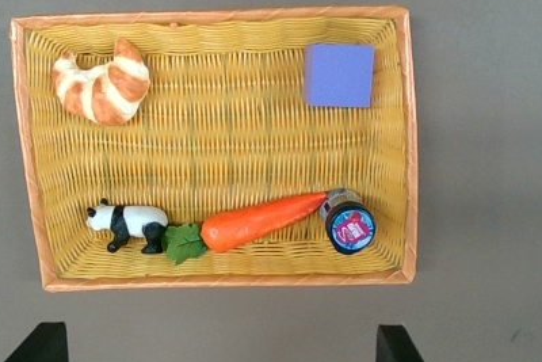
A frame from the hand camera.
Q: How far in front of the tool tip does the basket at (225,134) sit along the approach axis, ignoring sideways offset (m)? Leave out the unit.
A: 0.429
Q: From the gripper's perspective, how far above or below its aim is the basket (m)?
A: up by 0.050
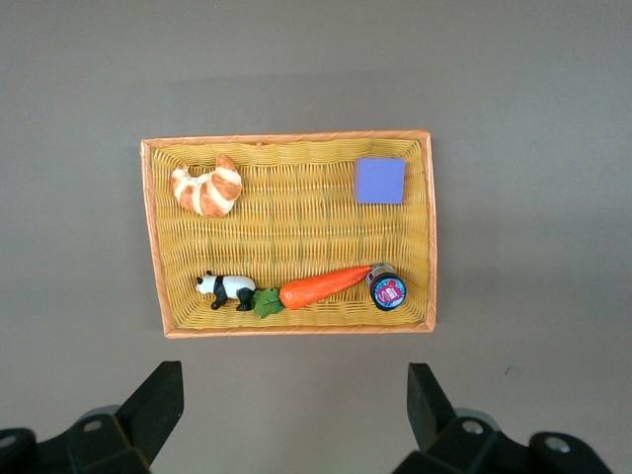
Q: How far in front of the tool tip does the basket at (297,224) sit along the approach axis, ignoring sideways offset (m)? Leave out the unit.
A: 0.430
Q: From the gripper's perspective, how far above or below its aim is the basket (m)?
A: up by 0.050
